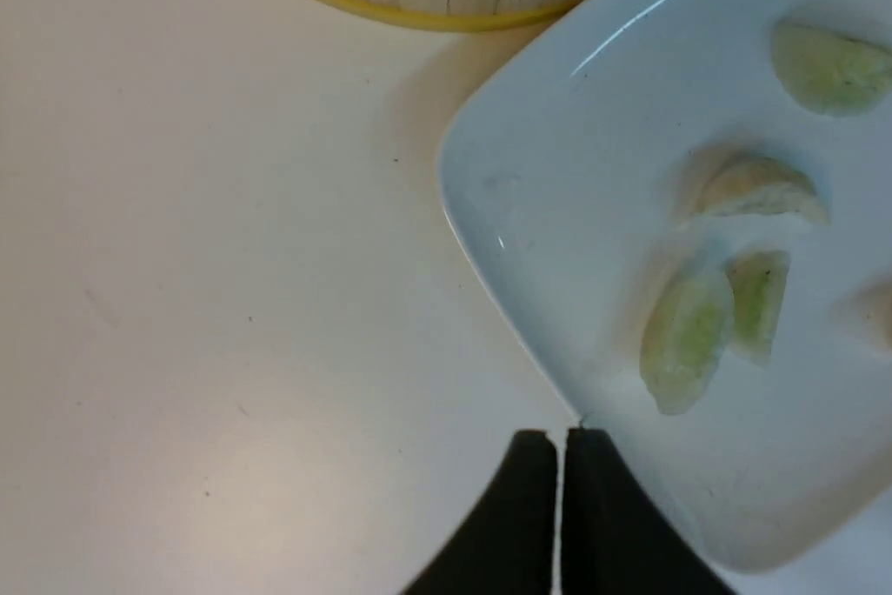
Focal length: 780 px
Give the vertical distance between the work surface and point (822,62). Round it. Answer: 0.02 m
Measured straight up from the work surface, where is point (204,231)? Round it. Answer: 0.00 m
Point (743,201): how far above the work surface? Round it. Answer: 0.02 m
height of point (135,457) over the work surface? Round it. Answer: 0.00 m
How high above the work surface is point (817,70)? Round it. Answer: 0.02 m
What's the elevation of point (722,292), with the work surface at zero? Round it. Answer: 0.02 m
